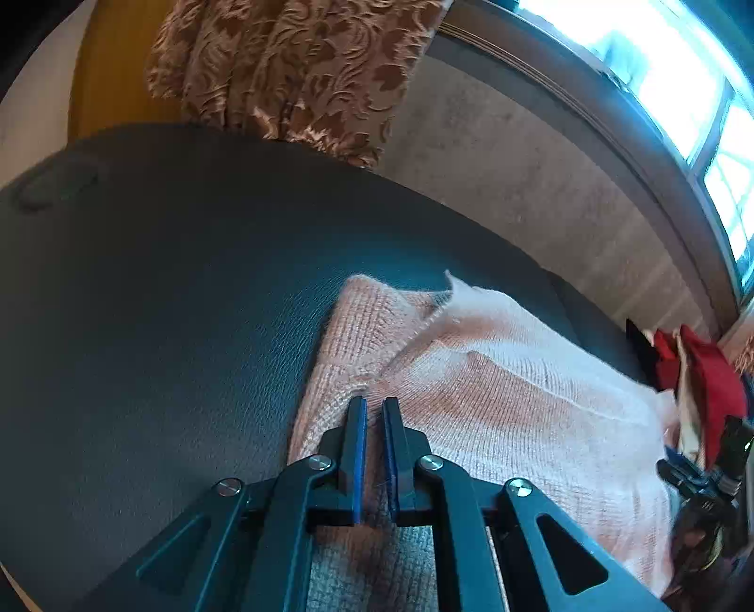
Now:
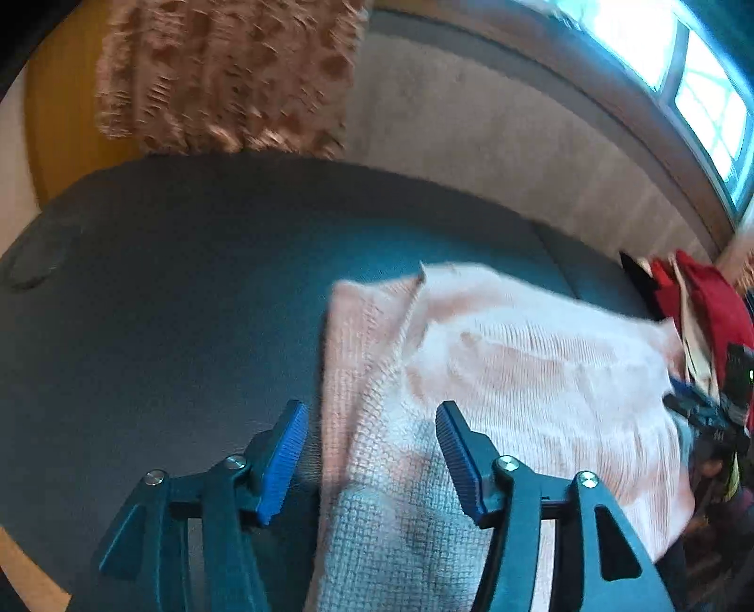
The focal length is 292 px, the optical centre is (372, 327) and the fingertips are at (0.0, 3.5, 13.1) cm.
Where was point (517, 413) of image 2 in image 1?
[515, 450]
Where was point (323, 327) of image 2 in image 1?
[327, 319]
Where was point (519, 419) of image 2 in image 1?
[517, 457]
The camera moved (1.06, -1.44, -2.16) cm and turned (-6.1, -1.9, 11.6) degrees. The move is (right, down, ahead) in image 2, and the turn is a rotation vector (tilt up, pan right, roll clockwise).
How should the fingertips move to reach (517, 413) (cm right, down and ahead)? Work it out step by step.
Same point in image 1: (515, 450)
Lens distortion: too large to triangulate
Depth ≈ 15.7 cm
Right of the camera ≈ 8.9 cm
Down from the camera ≈ 5.3 cm
From the fingertips = (right, down, depth) - fingertips = (8.9, 5.3, 15.7) - (0.0, 3.5, 13.1) = (8.9, 1.8, 2.6) cm
Would the fingertips close on that exact spot? no
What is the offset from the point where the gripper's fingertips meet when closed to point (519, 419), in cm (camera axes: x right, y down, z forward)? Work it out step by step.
Same point in image 1: (517, 457)
Lens distortion: too large to triangulate
Depth ≈ 15.5 cm
Right of the camera ≈ 9.0 cm
Down from the camera ≈ 5.6 cm
From the fingertips = (right, down, depth) - fingertips = (9.0, 5.6, 15.5) - (0.0, 3.5, 13.1) = (9.0, 2.1, 2.4) cm
Would the fingertips close on that exact spot? no
